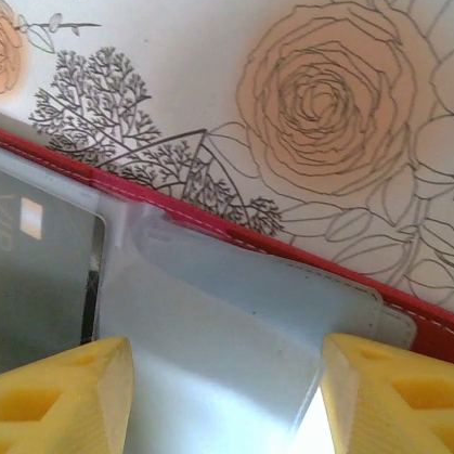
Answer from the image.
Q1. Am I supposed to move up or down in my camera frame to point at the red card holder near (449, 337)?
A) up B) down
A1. A

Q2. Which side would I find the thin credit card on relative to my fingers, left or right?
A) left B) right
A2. A

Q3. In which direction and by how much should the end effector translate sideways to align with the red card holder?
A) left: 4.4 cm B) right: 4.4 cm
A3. B

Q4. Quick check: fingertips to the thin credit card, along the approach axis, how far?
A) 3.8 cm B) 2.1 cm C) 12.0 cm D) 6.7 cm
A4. A

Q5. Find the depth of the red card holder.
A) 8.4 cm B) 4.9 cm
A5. A

